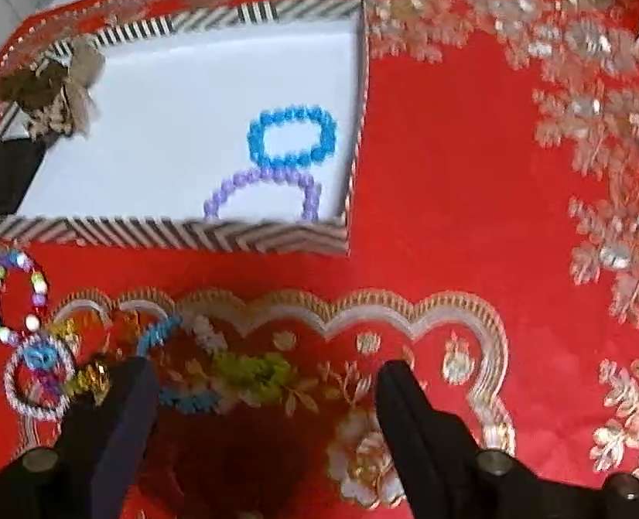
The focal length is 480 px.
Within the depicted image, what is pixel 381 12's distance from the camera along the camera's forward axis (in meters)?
0.396

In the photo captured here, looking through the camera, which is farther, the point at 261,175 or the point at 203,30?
the point at 203,30

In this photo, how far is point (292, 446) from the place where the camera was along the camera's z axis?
22.3cm

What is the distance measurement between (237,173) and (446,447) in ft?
0.849

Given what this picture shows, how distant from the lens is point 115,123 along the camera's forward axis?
366mm

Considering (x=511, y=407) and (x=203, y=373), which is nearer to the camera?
(x=511, y=407)

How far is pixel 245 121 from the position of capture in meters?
0.340

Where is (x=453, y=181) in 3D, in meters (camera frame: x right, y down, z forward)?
(0.086, -0.049, 0.290)

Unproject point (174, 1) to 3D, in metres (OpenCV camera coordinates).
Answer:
(-0.162, -0.301, 0.475)

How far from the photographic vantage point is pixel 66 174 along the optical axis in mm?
344

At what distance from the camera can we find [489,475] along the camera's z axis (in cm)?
7.7

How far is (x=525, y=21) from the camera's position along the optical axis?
367 millimetres

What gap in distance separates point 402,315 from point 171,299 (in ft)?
0.445

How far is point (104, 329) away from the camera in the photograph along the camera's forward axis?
0.886 ft

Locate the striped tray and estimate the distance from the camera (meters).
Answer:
(160, 232), 0.272 meters

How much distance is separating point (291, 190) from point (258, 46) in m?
0.172

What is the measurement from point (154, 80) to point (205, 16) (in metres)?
0.075

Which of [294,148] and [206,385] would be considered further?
[294,148]
